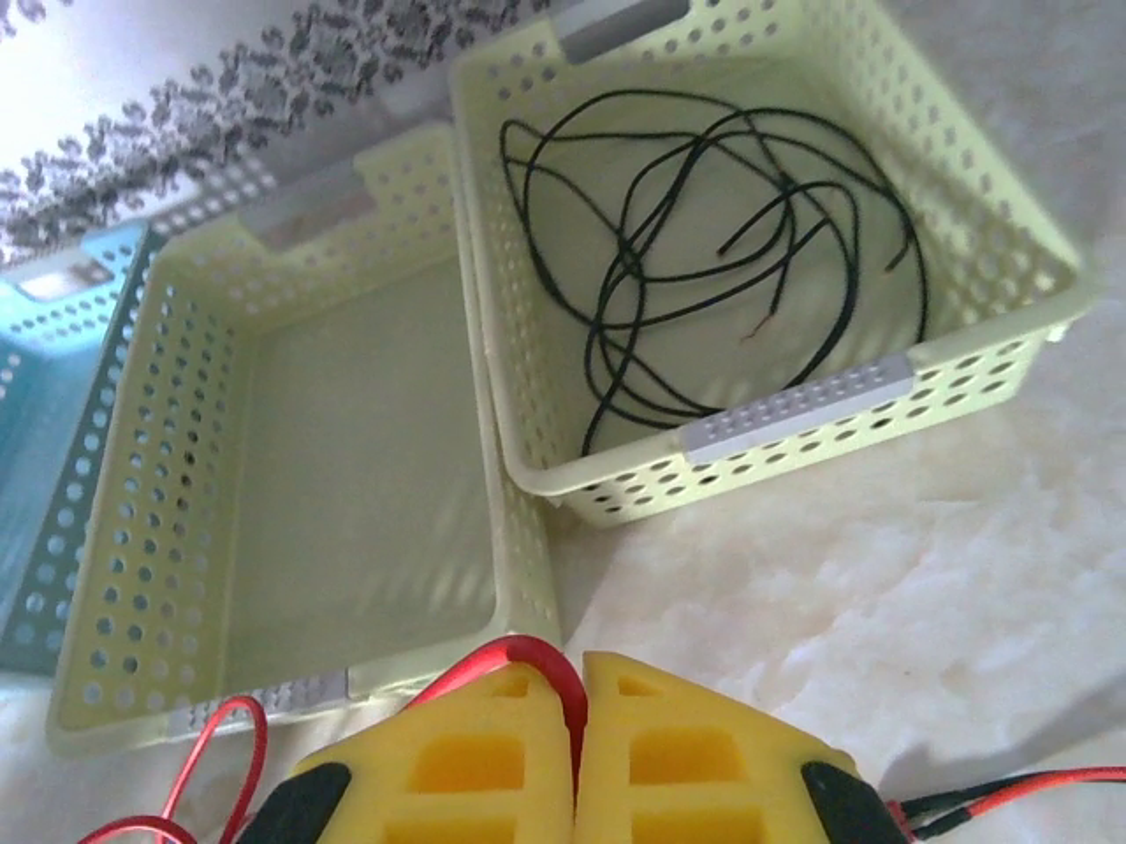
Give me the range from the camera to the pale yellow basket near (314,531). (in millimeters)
383
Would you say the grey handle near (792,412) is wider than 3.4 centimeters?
no
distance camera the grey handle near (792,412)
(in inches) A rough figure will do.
9
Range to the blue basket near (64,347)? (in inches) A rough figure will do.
21
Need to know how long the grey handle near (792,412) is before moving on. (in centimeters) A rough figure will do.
8
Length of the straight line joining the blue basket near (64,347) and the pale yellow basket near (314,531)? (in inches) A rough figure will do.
13
